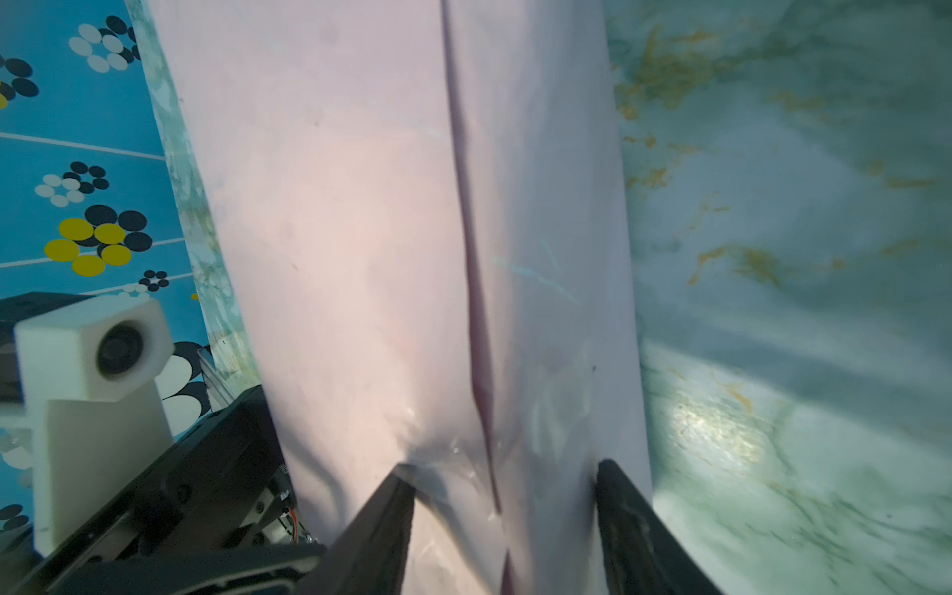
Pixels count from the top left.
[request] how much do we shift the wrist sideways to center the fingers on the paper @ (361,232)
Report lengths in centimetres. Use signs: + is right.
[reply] -2.9
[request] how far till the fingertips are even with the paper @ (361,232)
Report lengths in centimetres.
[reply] 0.7
